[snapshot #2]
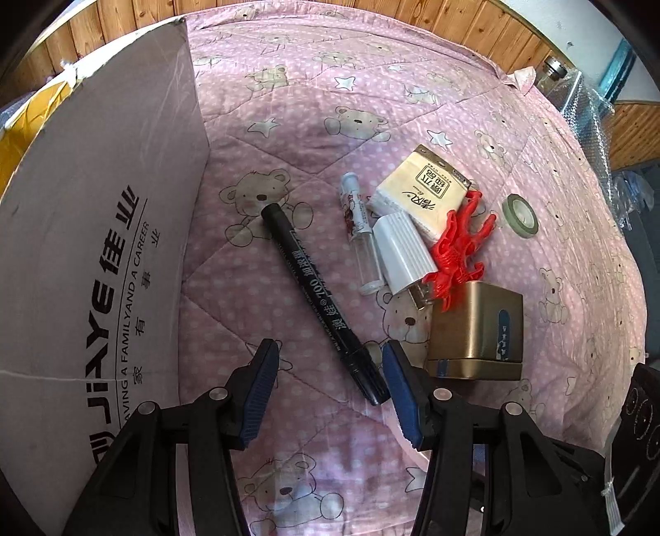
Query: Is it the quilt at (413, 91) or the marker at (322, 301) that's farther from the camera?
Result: quilt
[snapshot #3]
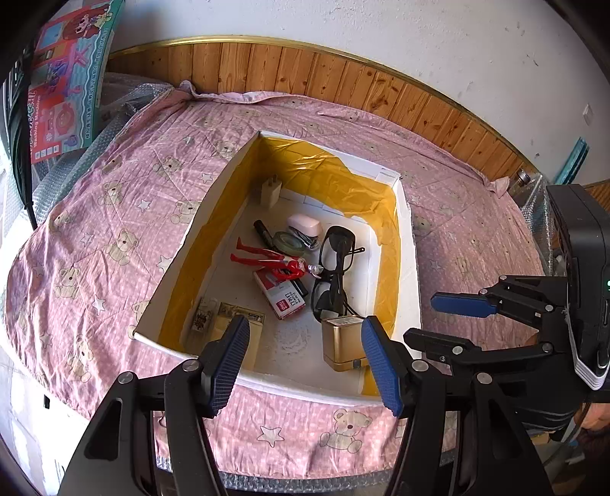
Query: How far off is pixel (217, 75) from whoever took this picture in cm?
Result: 51
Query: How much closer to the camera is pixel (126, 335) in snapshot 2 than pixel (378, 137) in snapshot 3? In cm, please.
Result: 56
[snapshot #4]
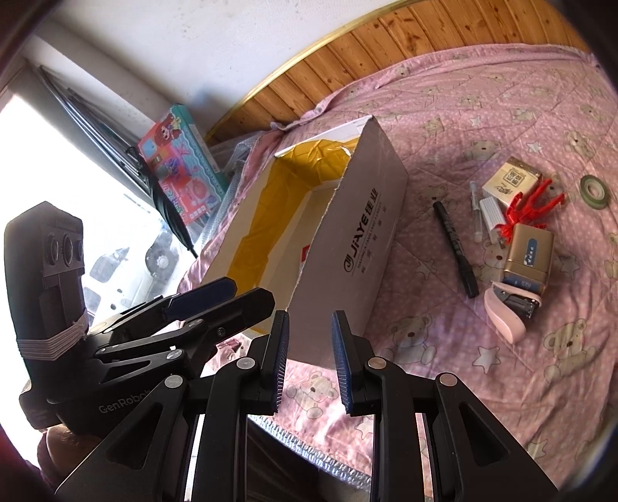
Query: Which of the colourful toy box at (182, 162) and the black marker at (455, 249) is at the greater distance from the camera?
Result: colourful toy box
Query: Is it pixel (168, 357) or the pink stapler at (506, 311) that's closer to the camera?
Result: pixel (168, 357)
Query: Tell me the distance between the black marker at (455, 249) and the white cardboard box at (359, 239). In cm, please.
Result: 11
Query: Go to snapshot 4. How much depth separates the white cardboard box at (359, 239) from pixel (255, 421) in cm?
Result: 4
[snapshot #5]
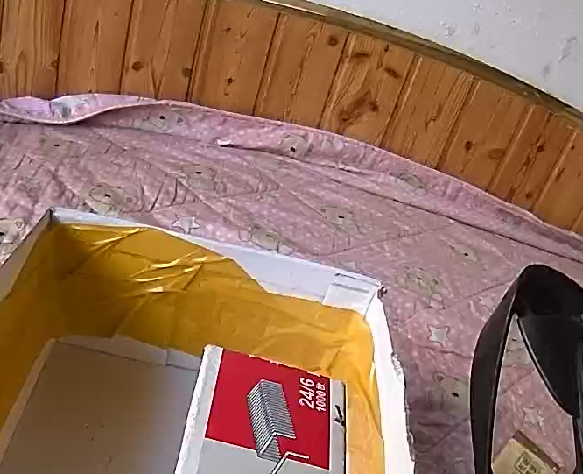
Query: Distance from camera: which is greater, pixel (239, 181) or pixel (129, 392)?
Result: pixel (239, 181)
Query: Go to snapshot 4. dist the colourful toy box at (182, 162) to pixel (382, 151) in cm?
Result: 87
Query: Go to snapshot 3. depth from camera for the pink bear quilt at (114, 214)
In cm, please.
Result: 30
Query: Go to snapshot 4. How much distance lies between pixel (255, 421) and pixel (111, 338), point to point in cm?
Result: 27
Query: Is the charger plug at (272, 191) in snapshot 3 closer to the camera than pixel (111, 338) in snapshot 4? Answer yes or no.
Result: No.
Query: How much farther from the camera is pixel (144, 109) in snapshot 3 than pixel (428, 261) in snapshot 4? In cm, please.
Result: 16
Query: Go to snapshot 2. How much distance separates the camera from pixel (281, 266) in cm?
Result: 15
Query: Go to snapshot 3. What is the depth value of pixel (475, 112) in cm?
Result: 52
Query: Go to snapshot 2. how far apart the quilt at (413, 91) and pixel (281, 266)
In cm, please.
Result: 29
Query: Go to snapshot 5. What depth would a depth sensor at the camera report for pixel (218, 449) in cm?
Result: 11
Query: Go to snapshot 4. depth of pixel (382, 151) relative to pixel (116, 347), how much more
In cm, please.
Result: 19
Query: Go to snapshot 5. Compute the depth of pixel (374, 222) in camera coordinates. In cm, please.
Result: 69
